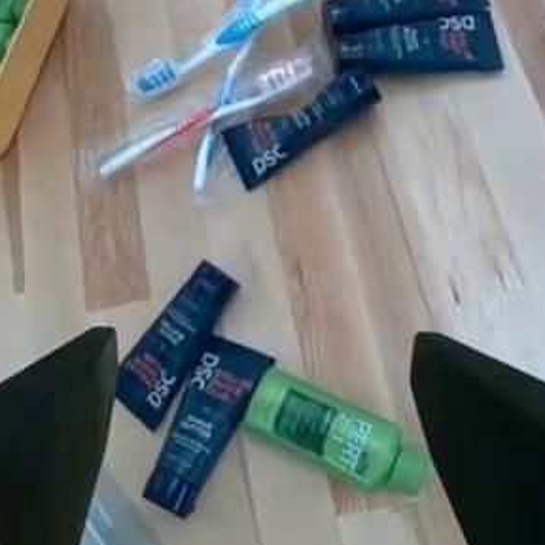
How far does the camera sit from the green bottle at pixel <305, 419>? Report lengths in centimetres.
Maybe 32.6 cm.
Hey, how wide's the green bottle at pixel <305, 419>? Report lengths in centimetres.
Probably around 3.5 cm.
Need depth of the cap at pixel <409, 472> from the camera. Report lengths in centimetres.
It's roughly 30.9 cm from the lens.
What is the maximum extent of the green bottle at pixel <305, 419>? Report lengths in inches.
close to 3.8 in
